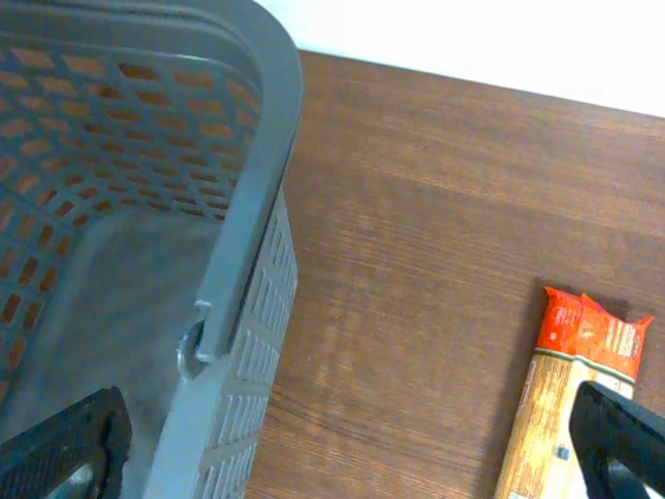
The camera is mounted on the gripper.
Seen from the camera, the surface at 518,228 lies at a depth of 46.1 cm.
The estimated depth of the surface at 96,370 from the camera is 43.6 cm.
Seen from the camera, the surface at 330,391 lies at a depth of 42.7 cm.
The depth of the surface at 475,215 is 47.1 cm.
